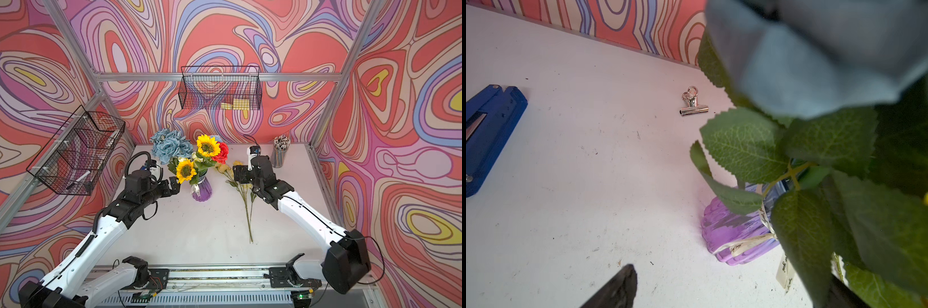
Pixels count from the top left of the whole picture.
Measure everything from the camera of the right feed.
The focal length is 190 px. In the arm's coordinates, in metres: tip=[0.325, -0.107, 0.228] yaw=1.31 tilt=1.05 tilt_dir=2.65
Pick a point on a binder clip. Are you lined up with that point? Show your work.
Binder clip: at (693, 103)
Spot straight below the gripper: (663, 283)
Error right in the image ≈ 0.014 m
Error up in the image ≈ 0.325 m
Image right, in the arm's axes = (cos(yaw), sin(yaw)) = (cos(1.31), sin(1.31)) = (0.258, 0.966)
Image up, in the arm's axes = (-sin(yaw), cos(yaw)) = (-0.966, 0.258)
Move = error right × image right + error up × image up = 0.014 × (0.258, 0.966) + 0.325 × (-0.966, 0.258) = (-0.310, 0.097) m
Goal = tip + move = (0.325, -0.107) + (-0.310, 0.097) = (0.015, -0.010) m
Distance to move = √((-0.310)² + 0.097²) = 0.325 m
Lined up (within 0.02 m)? 0.325 ≥ 0.02, so no
